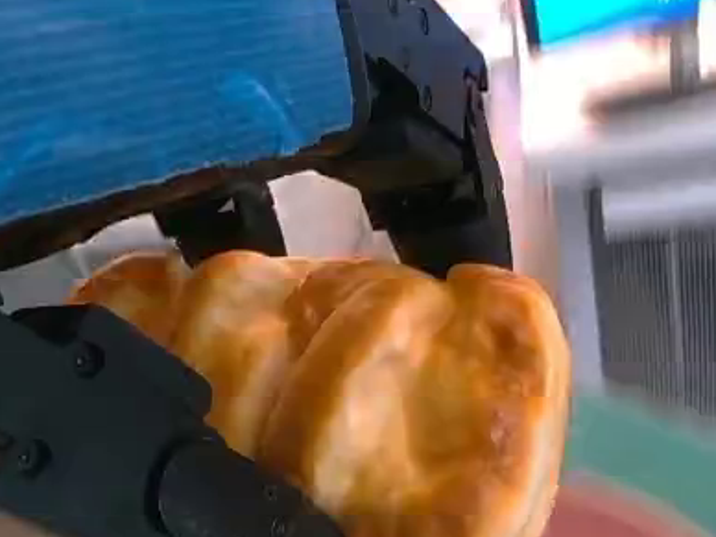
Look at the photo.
Out of the spot at pixel x=115, y=161 and the spot at pixel x=609, y=218, the one further from the camera is the spot at pixel x=609, y=218.
From the viewpoint of this photo, the spot at pixel x=681, y=250 is 100.1 centimetres away.
The camera sees the spot at pixel x=620, y=205 at a depth of 92.9 centimetres.
